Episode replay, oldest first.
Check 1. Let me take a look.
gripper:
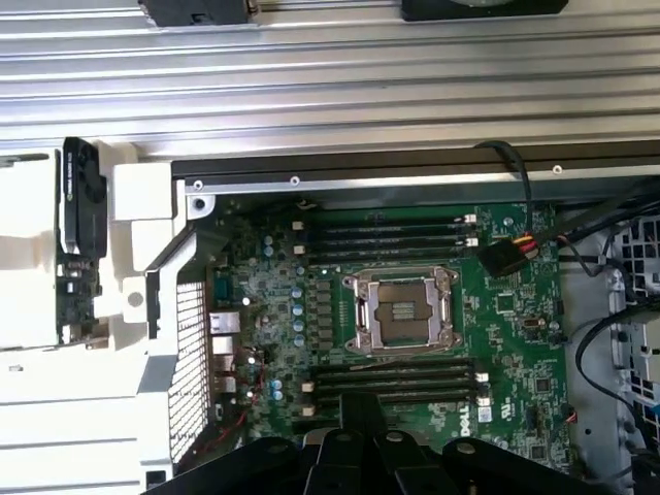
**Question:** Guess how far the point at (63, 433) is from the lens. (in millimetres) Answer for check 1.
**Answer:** 372

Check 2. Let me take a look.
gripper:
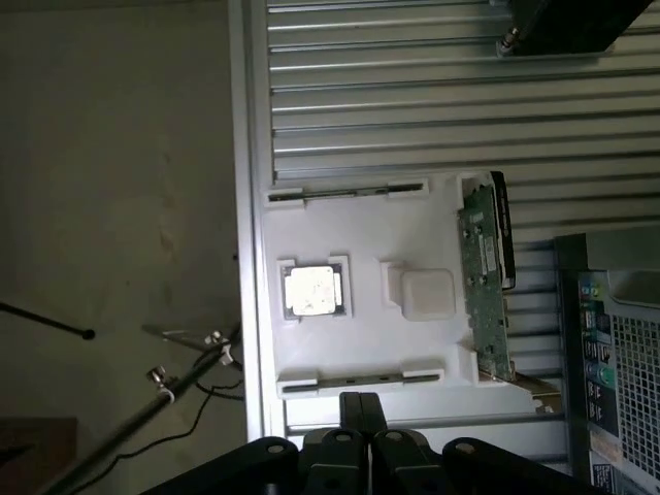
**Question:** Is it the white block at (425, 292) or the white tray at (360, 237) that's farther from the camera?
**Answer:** white tray

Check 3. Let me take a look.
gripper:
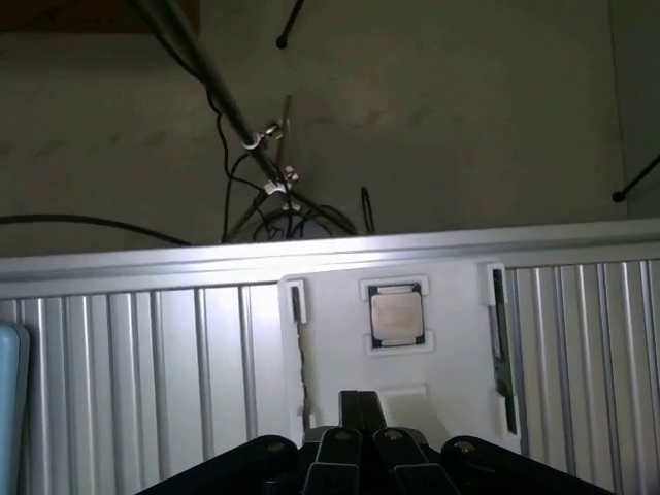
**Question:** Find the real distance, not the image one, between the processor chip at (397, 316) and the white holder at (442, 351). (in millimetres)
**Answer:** 53

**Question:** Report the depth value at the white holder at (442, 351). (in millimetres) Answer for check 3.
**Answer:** 349

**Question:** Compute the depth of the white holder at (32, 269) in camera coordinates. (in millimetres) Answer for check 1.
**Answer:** 357

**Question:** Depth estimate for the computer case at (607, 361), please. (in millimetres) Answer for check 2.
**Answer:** 322

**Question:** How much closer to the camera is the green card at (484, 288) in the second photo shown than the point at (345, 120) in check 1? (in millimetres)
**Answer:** 69

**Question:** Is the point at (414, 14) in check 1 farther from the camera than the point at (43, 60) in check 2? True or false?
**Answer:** false

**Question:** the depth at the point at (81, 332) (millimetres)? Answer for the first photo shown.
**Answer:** 310

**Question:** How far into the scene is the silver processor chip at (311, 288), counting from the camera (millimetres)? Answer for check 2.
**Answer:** 357

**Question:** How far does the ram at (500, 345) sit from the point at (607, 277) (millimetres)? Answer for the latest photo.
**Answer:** 125

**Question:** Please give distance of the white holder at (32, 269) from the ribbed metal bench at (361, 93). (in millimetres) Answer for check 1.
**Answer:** 341

